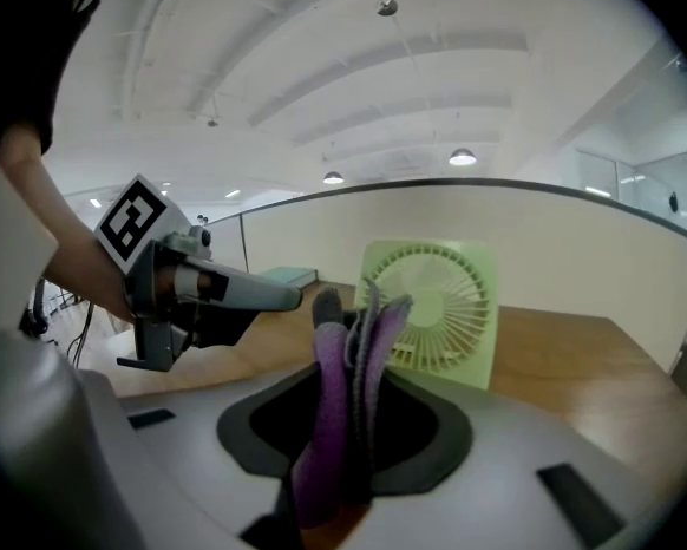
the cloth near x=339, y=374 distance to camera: 8.6 centimeters
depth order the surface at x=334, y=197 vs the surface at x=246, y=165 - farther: the surface at x=246, y=165
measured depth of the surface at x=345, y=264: 50.9 centimeters
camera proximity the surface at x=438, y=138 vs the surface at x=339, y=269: the surface at x=339, y=269
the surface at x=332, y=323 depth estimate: 10.5 centimeters
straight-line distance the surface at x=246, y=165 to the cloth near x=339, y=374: 522.0 centimeters
